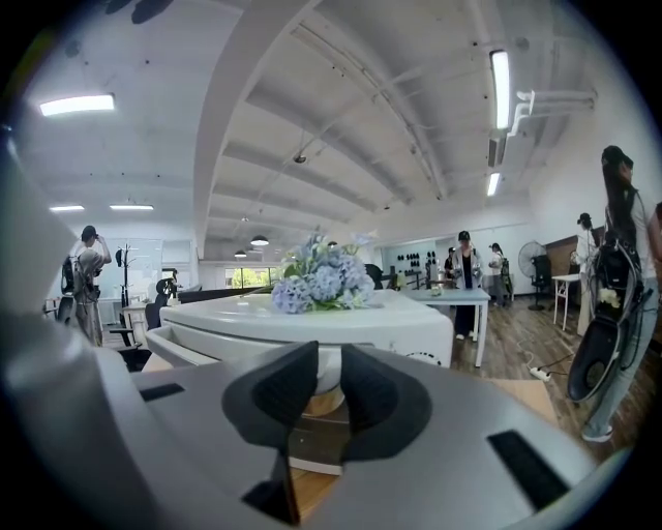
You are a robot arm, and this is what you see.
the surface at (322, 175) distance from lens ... 3.88 metres.
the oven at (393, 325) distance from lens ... 0.12 metres.
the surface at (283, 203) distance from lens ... 4.79 metres.
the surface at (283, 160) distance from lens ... 3.09 metres.
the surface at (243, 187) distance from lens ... 3.82 metres.
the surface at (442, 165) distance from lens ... 3.02 metres.
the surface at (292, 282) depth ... 0.16 metres.
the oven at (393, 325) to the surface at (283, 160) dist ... 4.06 metres.
